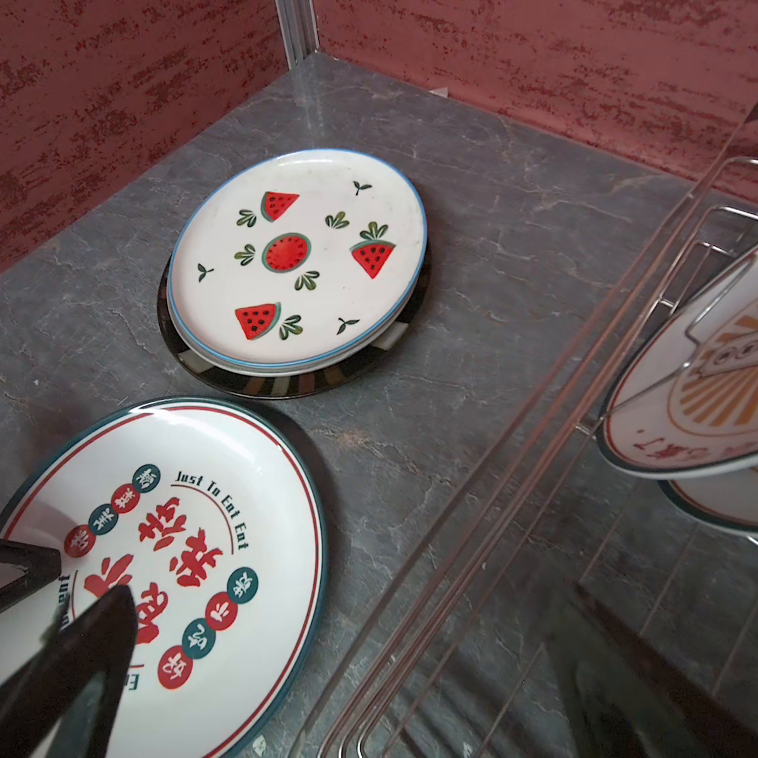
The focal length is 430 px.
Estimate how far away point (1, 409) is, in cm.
35.1
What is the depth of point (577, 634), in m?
0.08
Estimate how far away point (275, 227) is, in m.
0.36
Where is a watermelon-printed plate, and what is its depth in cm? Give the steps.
Location: (299, 251)
Edges: (170, 262), (421, 262)
Span in the image = 421 − 170 = 251 px
Physical span ≈ 20.3 cm
Depth = focal length × physical span ÷ span in the image = 430 × 20.3 ÷ 251 = 34.8 cm
